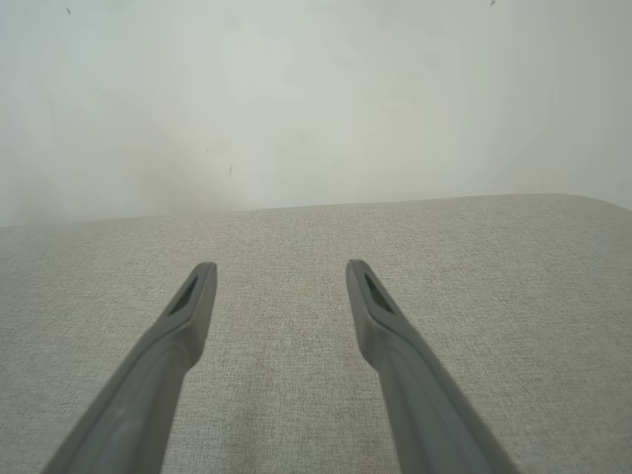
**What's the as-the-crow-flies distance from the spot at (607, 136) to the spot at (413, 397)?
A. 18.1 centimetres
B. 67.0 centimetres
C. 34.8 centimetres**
B

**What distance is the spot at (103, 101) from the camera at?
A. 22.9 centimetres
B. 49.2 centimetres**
B

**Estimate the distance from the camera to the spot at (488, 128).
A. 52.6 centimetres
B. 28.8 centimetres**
A

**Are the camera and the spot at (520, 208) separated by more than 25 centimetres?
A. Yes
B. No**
A

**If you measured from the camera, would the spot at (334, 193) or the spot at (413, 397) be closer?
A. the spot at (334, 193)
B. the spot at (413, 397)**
B

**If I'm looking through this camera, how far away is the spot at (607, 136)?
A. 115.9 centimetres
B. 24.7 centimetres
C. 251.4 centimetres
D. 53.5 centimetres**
D

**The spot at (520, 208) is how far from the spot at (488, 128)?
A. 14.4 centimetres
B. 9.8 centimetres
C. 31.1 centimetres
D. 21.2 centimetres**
D

